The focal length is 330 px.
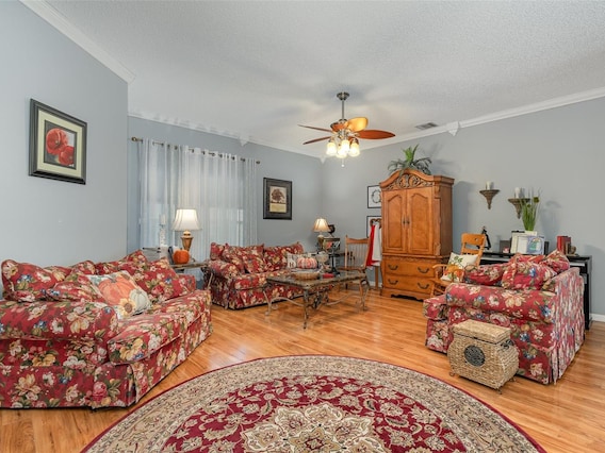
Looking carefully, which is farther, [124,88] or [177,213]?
[177,213]

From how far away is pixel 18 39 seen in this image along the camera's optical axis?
244cm

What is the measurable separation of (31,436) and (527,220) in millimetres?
5251

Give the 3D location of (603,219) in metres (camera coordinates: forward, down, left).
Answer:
(3.89, -0.09, -3.72)

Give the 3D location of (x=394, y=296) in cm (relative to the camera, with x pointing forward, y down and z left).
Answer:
(531, 115, -152)

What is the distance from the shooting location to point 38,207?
8.59ft

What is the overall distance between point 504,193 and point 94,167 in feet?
17.1

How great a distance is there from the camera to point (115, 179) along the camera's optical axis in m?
3.52

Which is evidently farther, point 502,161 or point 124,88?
point 502,161

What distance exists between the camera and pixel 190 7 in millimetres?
2537

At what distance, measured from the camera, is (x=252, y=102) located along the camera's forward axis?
437 cm

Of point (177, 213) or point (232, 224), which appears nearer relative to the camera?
point (177, 213)

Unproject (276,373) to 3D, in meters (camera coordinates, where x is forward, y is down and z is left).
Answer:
(2.57, 1.16, 0.20)

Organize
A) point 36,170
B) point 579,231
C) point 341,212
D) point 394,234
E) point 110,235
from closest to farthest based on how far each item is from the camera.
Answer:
point 36,170 < point 110,235 < point 579,231 < point 394,234 < point 341,212

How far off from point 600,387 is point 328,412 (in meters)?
2.00

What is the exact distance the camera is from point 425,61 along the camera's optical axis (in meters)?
3.20

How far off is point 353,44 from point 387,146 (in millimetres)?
3417

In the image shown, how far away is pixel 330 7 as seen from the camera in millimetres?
2475

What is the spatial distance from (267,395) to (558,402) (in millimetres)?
1937

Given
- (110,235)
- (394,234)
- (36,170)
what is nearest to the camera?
(36,170)

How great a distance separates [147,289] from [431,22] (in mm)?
3477

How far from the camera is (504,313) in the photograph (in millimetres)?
2488

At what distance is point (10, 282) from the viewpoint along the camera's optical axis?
2177 mm
